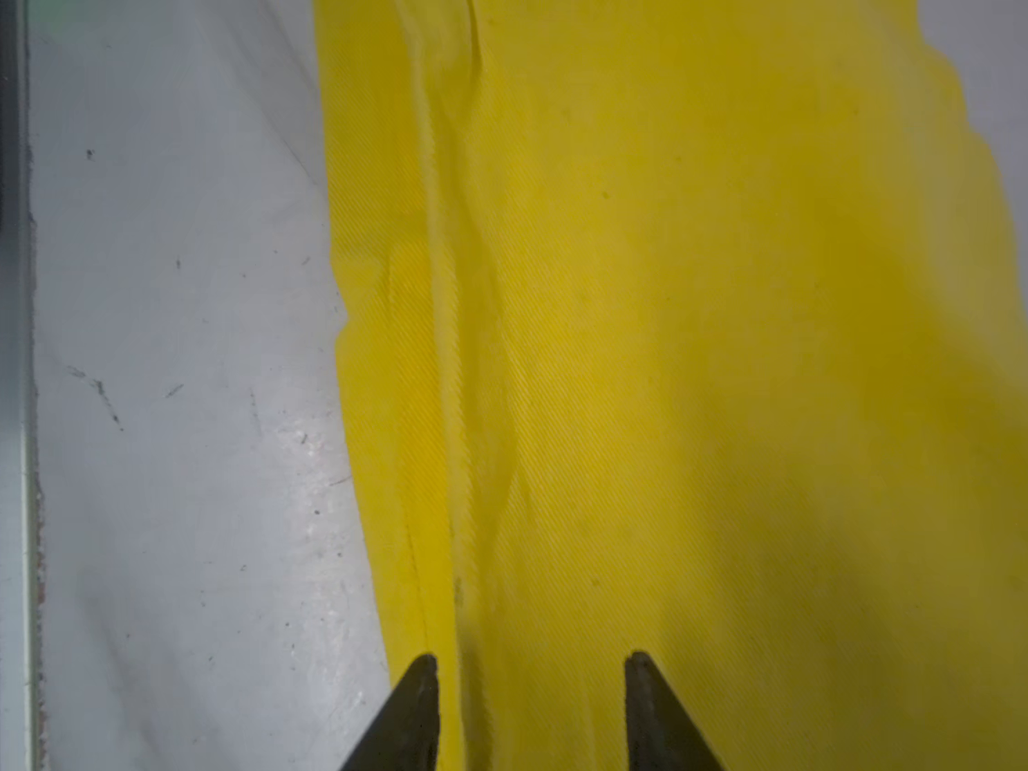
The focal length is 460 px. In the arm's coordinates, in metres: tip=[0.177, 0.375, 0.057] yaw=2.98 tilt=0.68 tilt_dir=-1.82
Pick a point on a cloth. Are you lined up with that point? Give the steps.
Cloth: pixel (712, 439)
Going straight down, the gripper lands at: (517, 637)
Gap right in the image ≈ 0.058 m
Gap up in the image ≈ 0.050 m
Image right, in the arm's axes = (cos(yaw), sin(yaw)) = (cos(2.98), sin(2.98)) = (-0.987, 0.161)
Image up, in the arm's axes = (-sin(yaw), cos(yaw)) = (-0.161, -0.987)
Move = gap right · image right + gap up · image up = 0.058 · (-0.987, 0.161) + 0.050 · (-0.161, -0.987) = (-0.065, -0.040) m
New position = tip + move = (0.177, 0.375) + (-0.065, -0.040) = (0.112, 0.335) m
Distance to move = √((-0.065)² + (-0.040)²) = 0.076 m
Lined up (within 0.02 m)? 0.076 ≥ 0.02, so no
